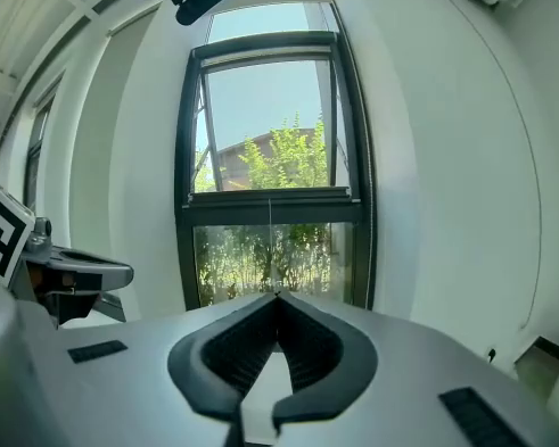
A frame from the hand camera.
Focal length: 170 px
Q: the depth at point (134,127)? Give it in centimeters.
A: 39.1 centimeters.
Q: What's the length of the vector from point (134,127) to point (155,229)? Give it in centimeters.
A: 34.0 centimeters.
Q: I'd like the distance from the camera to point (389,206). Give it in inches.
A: 19.2 inches.
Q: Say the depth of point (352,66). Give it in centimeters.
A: 51.7 centimeters.
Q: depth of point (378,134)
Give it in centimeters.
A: 49.3 centimeters.
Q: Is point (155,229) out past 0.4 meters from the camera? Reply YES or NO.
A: YES.
